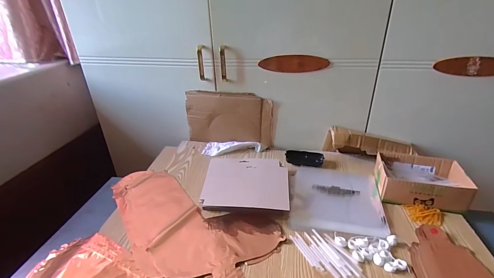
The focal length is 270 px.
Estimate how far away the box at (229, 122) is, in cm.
85.1
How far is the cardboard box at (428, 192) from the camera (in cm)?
65.0
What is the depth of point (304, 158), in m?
0.77
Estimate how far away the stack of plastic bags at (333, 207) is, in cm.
65.4
